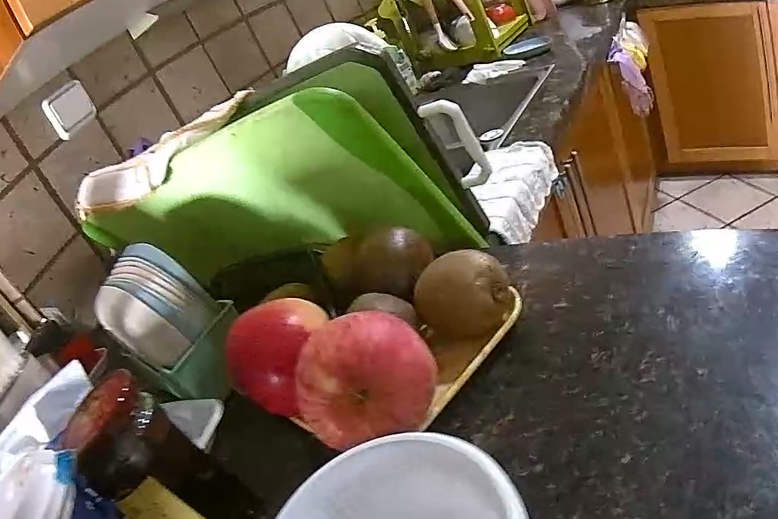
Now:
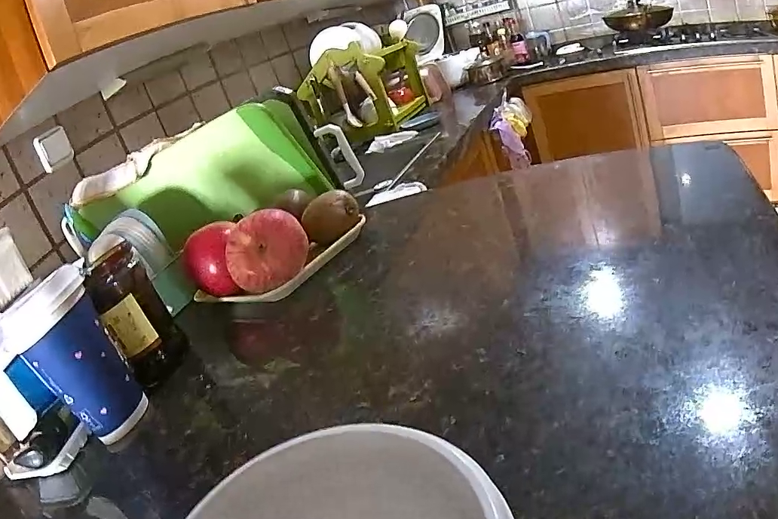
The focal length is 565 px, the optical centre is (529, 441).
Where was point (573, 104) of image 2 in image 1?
[695, 34]
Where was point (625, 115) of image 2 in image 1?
[752, 52]
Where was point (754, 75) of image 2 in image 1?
out of view
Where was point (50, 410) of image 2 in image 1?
out of view
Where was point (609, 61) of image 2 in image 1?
out of view
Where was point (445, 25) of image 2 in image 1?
out of view
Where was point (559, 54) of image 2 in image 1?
out of view
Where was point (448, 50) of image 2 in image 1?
out of view
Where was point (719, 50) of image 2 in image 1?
out of view
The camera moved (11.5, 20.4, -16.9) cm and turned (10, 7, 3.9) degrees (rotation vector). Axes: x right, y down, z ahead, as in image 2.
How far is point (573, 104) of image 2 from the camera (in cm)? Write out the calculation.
Match in image 1: (695, 34)
Lens distortion: too large to triangulate
Depth by eye ≈ 209.0 cm
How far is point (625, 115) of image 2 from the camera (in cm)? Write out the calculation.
Match in image 1: (752, 52)
Lens distortion: too large to triangulate
Depth by eye ≈ 210.3 cm
